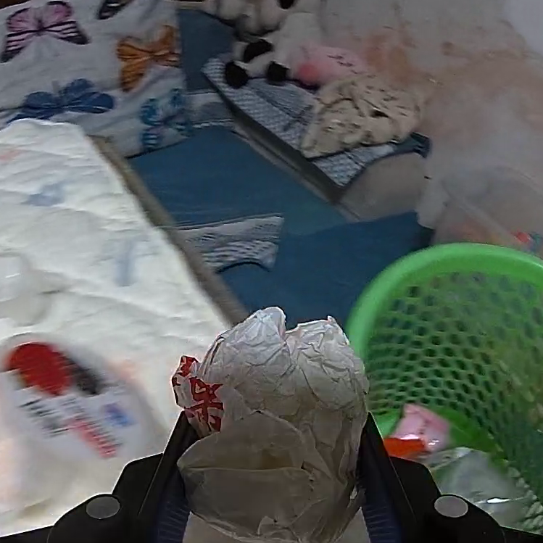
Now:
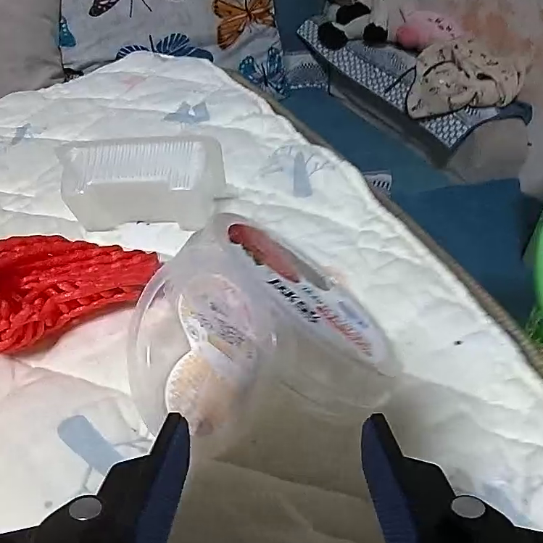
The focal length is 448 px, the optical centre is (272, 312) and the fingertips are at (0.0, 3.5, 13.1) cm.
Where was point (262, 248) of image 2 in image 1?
[40, 366]
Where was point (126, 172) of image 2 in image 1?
out of view
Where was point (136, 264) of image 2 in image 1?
out of view
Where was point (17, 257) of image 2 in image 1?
out of view
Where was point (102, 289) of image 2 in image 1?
out of view
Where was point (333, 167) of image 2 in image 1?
[157, 253]
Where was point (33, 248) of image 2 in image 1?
out of view
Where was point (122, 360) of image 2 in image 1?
out of view
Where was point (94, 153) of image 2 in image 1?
out of view
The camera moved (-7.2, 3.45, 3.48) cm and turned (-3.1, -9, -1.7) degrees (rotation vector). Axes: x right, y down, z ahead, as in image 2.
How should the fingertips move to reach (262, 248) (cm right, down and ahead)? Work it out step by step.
Match in image 1: (40, 366)
Lens distortion: too large to triangulate
Depth by eye ≈ 14.4 cm
Right of the camera = (x − centre x) × depth ÷ focal length = (262 − 272) × 14.4 ÷ 448 = -0.3 cm
Down from the camera = (y − centre y) × depth ÷ focal length = (248 − 312) × 14.4 ÷ 448 = -2.1 cm
Offset = (right, down, depth) − fingertips = (-0.3, -2.1, 14.4) − (0.0, 3.5, 13.1) = (-0.3, -5.6, 1.3) cm
Between the fingers? no
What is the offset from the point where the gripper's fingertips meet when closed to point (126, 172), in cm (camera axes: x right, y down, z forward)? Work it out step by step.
Match in image 1: out of view, so can't triangulate
Depth by eye ≈ 20.0 cm
Right of the camera ≈ -7.0 cm
Down from the camera ≈ -6.7 cm
Offset = (right, down, depth) − fingertips = (-7.0, -6.7, 20.0) − (0.0, 3.5, 13.1) = (-7.0, -10.2, 6.9) cm
Between the fingers? no
